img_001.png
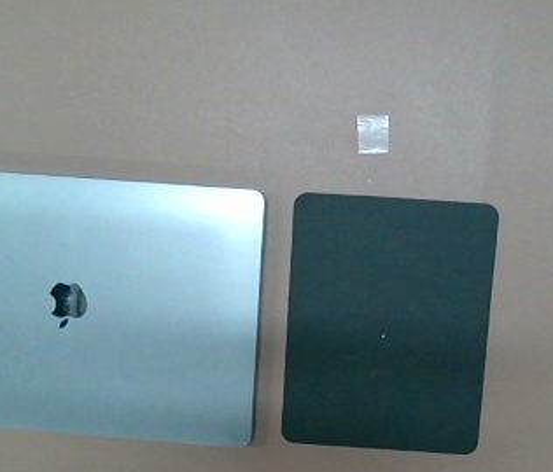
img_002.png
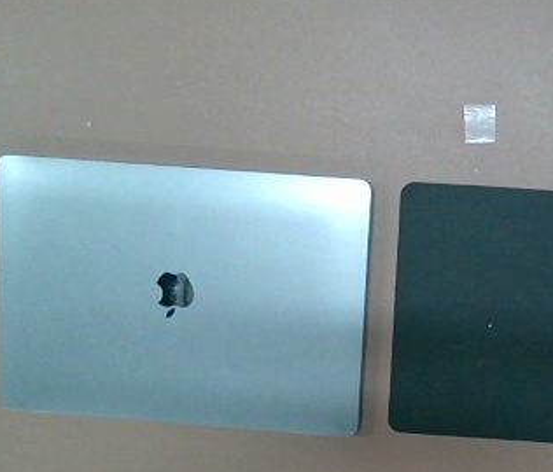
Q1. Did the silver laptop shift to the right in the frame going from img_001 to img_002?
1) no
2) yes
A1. 2) yes

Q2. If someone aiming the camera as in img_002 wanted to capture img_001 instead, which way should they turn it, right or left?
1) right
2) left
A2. 1) right

